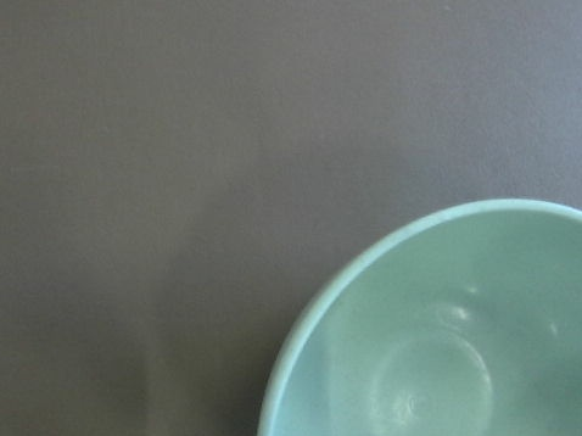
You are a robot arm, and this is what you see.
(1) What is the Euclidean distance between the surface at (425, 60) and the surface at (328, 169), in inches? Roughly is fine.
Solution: 2 inches
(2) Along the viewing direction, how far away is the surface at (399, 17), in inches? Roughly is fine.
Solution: 8 inches
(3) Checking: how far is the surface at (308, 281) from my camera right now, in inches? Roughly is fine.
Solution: 8 inches
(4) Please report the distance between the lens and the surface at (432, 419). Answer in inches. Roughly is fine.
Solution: 7 inches
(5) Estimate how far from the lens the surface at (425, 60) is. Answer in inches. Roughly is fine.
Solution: 8 inches
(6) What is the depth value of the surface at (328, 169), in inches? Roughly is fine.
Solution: 8 inches
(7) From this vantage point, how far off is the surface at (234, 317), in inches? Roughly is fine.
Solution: 7 inches
